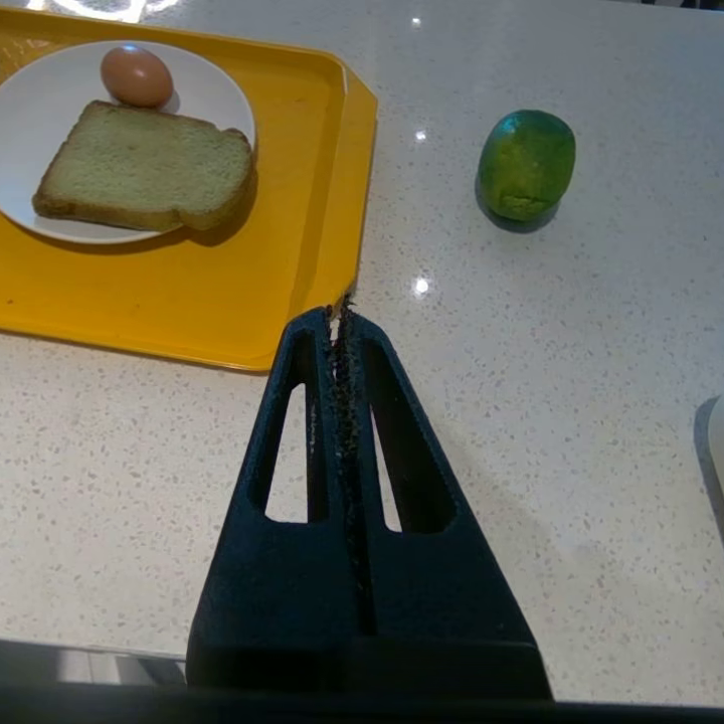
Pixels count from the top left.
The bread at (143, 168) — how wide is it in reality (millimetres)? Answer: 140 millimetres
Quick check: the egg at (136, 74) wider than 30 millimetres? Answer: yes
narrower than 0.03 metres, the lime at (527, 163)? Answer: no
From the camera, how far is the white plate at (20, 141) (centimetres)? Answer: 46.6 centimetres
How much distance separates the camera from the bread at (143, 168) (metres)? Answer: 0.435 metres
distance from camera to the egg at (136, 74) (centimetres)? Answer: 46.6 centimetres
